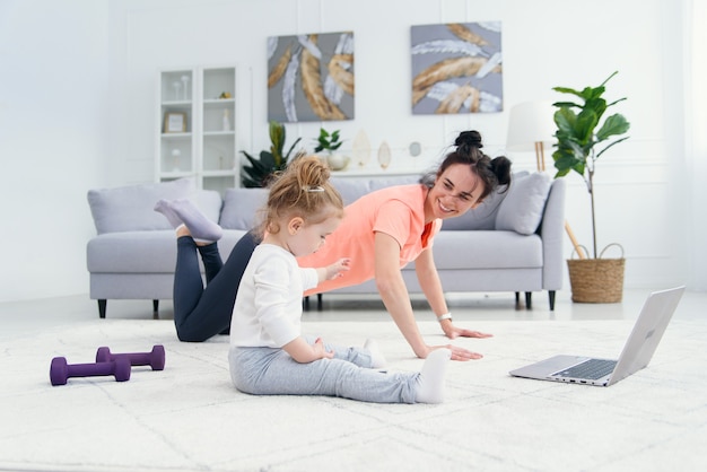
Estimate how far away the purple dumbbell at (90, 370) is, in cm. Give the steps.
Endpoints: (49, 371), (130, 371)
Physical size ≈ 20.0 cm
Apparent size = 130 − 49 = 81 px
Focal length ≈ 600 px
Distance from the camera = focal length × physical size ÷ apparent size = 600 × 20.0 ÷ 81 = 148.1 cm
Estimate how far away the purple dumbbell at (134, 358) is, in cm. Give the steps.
Endpoints: (95, 357), (165, 357)
Physical size ≈ 18.9 cm
Apparent size = 165 − 95 = 70 px
Distance from the camera = focal length × physical size ÷ apparent size = 600 × 18.9 ÷ 70 = 162.0 cm
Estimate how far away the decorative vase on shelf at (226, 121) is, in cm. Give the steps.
Endpoints: (226, 109), (226, 131)
Physical size ≈ 20.4 cm
Apparent size = 131 − 109 = 22 px
Distance from the camera = focal length × physical size ÷ apparent size = 600 × 20.4 ÷ 22 = 556.4 cm
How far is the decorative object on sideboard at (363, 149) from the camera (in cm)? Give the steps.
Endpoints: (362, 130), (362, 167)
Physical size ≈ 33.8 cm
Apparent size = 167 − 130 = 37 px
Distance from the camera = focal length × physical size ÷ apparent size = 600 × 33.8 ÷ 37 = 548.1 cm
